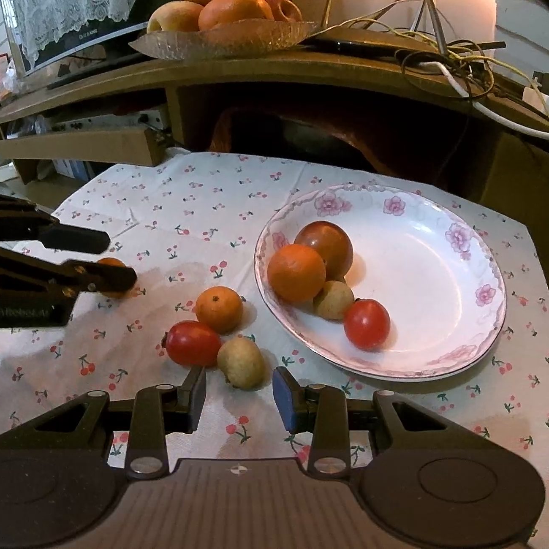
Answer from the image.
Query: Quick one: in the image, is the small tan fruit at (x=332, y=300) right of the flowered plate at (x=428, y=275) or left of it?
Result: left
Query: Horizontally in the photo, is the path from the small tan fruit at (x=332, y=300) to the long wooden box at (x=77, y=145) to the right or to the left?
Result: left
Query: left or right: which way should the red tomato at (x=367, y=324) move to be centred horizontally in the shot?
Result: left
